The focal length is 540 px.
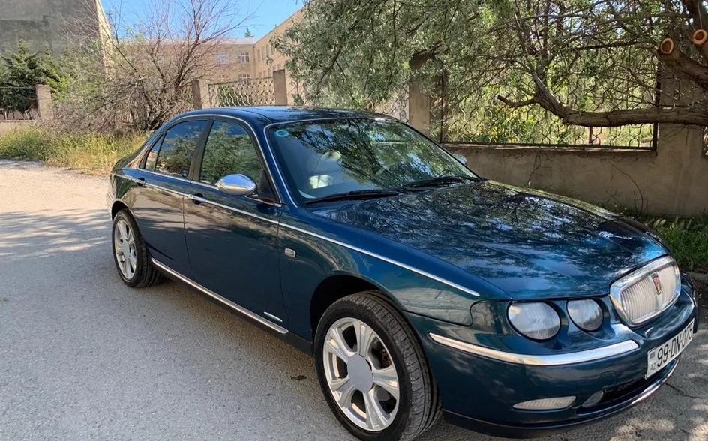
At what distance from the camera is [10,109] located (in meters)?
23.9

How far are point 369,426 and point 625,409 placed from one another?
3.88 ft

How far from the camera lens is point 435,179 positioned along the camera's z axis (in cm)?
365

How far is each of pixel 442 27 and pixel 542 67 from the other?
1.39 m

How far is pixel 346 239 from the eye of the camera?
2715mm

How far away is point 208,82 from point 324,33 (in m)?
10.3

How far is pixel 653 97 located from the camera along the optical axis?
6.46m

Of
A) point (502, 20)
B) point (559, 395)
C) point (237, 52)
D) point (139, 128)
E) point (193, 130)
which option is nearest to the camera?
point (559, 395)

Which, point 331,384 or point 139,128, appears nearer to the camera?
point 331,384

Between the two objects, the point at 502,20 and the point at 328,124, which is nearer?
the point at 328,124

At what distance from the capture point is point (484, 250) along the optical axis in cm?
247

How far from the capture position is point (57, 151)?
1464cm

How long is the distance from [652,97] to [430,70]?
2.90 m

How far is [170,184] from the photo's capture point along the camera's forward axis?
4199 millimetres

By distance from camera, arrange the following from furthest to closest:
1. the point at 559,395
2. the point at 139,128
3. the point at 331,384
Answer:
the point at 139,128 > the point at 331,384 > the point at 559,395

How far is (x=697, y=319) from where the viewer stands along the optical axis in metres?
2.84

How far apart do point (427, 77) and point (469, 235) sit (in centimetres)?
597

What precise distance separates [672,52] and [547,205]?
2.75 m

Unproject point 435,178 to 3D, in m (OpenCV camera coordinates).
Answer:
(0.56, -0.29, 3.68)

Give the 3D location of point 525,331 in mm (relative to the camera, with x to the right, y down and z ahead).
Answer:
(699, 451, 2186)

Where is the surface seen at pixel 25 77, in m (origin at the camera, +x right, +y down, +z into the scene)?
(-16.01, -6.97, 26.14)

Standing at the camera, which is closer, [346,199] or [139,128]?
[346,199]

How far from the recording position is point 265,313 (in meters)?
3.31
